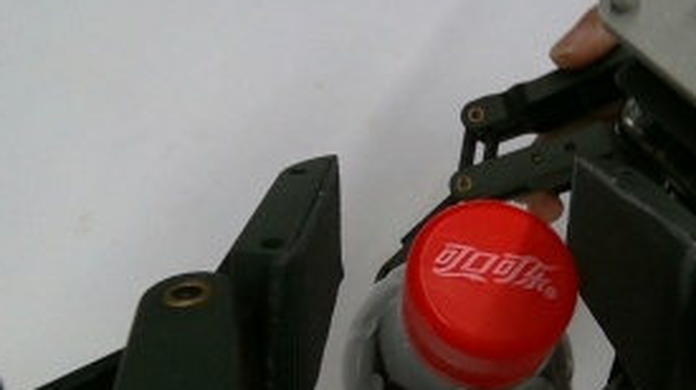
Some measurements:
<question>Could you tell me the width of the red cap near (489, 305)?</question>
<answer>around 2.8 cm</answer>
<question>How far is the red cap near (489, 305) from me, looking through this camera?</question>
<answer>around 9.0 cm</answer>
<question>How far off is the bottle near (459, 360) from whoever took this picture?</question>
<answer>around 8.8 cm</answer>
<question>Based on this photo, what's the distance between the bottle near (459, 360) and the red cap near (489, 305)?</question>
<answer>around 1.0 cm</answer>
